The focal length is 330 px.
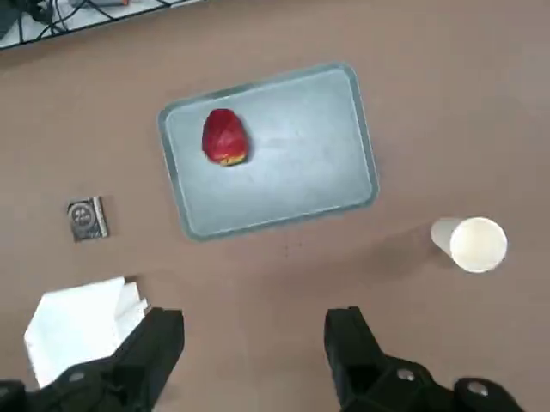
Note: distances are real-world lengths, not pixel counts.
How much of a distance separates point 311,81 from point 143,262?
0.44 meters

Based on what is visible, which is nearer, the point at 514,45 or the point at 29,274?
the point at 514,45

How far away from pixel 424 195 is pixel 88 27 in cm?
65.8

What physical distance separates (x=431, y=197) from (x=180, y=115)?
46.0 cm

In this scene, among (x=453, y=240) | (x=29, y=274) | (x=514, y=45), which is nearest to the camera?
(x=453, y=240)

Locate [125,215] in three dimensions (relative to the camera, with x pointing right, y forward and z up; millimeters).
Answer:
(-279, 608, -10)

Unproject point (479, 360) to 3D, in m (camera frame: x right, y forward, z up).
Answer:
(0.360, 0.586, -0.270)

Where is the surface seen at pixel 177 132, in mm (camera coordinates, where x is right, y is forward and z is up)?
(-177, 588, 137)

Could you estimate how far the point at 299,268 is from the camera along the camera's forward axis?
593 mm

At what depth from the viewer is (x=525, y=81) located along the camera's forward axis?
0.54 metres

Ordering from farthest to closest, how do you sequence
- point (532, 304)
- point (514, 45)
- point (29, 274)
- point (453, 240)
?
point (29, 274), point (532, 304), point (514, 45), point (453, 240)

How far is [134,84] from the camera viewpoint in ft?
1.92

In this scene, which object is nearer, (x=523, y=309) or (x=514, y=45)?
(x=514, y=45)

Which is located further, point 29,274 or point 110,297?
point 29,274

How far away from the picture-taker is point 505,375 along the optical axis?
585 millimetres

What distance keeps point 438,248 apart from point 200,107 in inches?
18.96

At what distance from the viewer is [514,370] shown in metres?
0.58

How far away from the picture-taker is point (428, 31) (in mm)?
543

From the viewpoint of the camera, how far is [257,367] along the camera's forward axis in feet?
2.02

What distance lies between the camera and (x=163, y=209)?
60.2 centimetres

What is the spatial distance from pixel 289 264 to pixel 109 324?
0.30m

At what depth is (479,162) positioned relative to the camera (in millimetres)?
556

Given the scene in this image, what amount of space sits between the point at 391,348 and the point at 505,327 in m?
0.20
